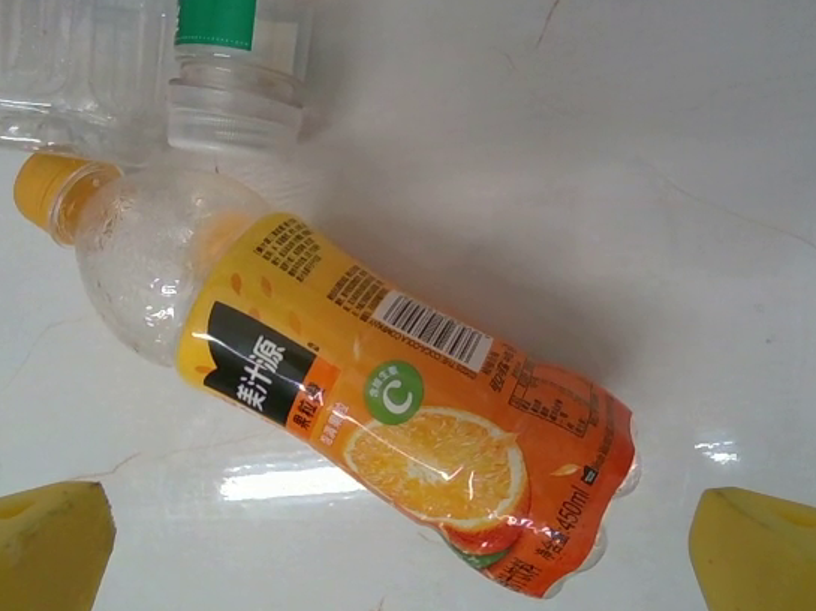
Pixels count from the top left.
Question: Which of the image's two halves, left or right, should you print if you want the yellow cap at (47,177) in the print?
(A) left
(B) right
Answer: (A)

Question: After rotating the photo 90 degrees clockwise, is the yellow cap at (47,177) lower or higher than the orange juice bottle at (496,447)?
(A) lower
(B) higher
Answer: (B)

